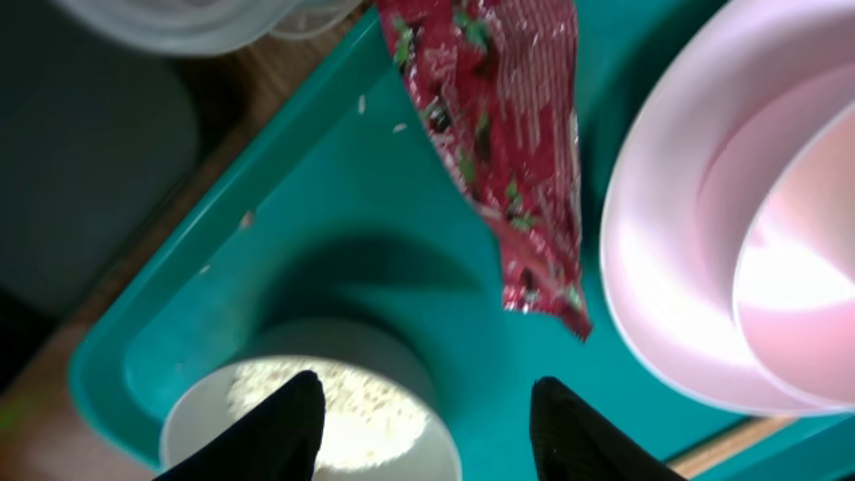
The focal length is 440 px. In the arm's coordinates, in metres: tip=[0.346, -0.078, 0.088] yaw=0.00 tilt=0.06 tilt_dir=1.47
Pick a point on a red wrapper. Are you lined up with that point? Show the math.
Red wrapper: at (485, 51)
Spot straight below the gripper: (425, 235)
Offset right in the image ≈ 0.017 m
Offset up in the image ≈ 0.070 m
Image right, in the arm's axes = (cos(yaw), sin(yaw)) = (cos(0.00), sin(0.00)) = (1.000, 0.000)
Image up, in the arm's axes = (-sin(yaw), cos(yaw)) = (0.000, 1.000)
Move = offset right * image right + offset up * image up = 0.017 * (1.000, 0.000) + 0.070 * (0.000, 1.000) = (0.017, 0.070) m
New position = tip + move = (0.346, -0.078) + (0.017, 0.070) = (0.363, -0.008) m
Length of the move = sqrt(0.017^2 + 0.070^2) = 0.072 m
Lined up (within 0.02 m)? 0.072 >= 0.02, so no
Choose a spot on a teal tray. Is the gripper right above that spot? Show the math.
Teal tray: at (366, 246)
Spot straight below the gripper: (425, 235)
Offset right in the image ≈ -0.025 m
Offset up in the image ≈ -0.005 m
Image right, in the arm's axes = (cos(yaw), sin(yaw)) = (cos(0.00), sin(0.00)) = (1.000, 0.000)
Image up, in the arm's axes = (-sin(yaw), cos(yaw)) = (0.000, 1.000)
Move = offset right * image right + offset up * image up = -0.025 * (1.000, 0.000) + (-0.005) * (0.000, 1.000) = (-0.025, -0.005) m
New position = tip + move = (0.346, -0.078) + (-0.025, -0.005) = (0.321, -0.083) m
Length of the move = sqrt((-0.025)^2 + (-0.005)^2) = 0.025 m
Lined up (within 0.02 m)? 0.025 >= 0.02, so no
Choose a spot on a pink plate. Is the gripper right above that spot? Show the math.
Pink plate: at (755, 86)
Spot straight below the gripper: (425, 235)
Offset right in the image ≈ 0.113 m
Offset up in the image ≈ 0.061 m
Image right, in the arm's axes = (cos(yaw), sin(yaw)) = (cos(0.00), sin(0.00)) = (1.000, 0.000)
Image up, in the arm's axes = (-sin(yaw), cos(yaw)) = (0.000, 1.000)
Move = offset right * image right + offset up * image up = 0.113 * (1.000, 0.000) + 0.061 * (0.000, 1.000) = (0.113, 0.061) m
New position = tip + move = (0.346, -0.078) + (0.113, 0.061) = (0.459, -0.017) m
Length of the move = sqrt(0.113^2 + 0.061^2) = 0.128 m
Lined up (within 0.02 m)? 0.128 >= 0.02, so no
